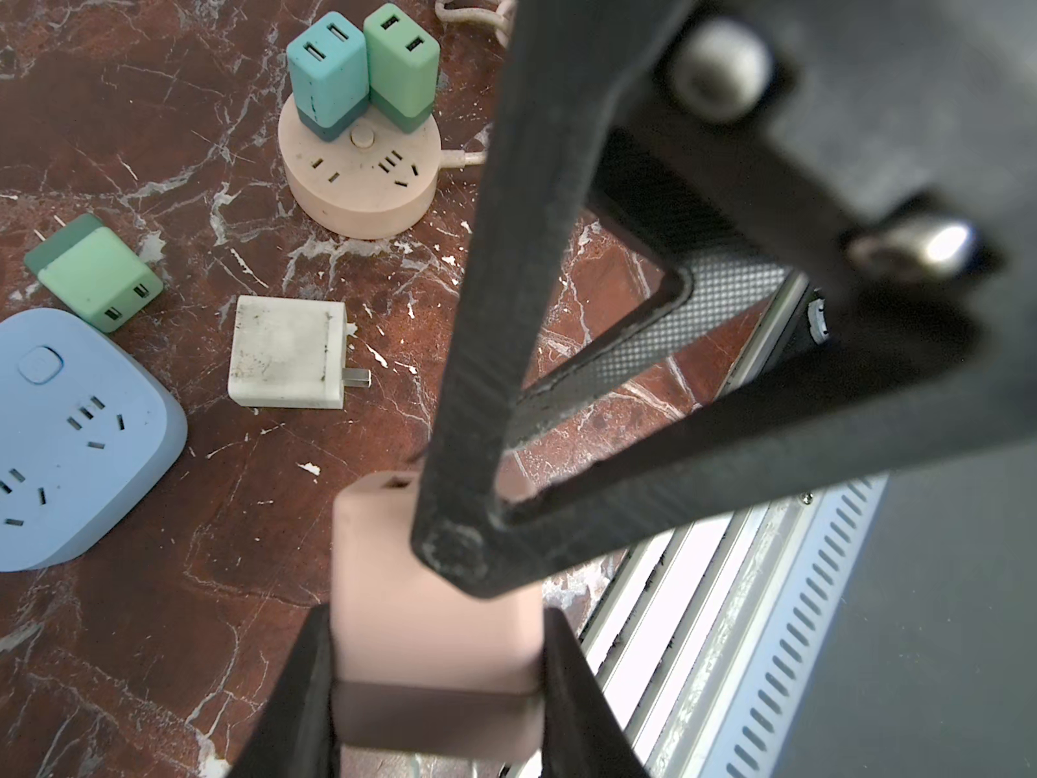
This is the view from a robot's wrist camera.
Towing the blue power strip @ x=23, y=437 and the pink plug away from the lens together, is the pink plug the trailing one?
Yes
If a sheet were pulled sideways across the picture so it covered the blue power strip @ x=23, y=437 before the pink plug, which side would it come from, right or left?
Left
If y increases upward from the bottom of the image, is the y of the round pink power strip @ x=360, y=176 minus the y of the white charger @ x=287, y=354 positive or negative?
Positive
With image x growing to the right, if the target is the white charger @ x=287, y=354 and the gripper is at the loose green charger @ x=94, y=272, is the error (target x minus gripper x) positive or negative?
Positive
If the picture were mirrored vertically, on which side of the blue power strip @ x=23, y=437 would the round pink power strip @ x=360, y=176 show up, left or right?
Right
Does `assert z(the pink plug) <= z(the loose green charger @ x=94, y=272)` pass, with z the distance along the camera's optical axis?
Yes
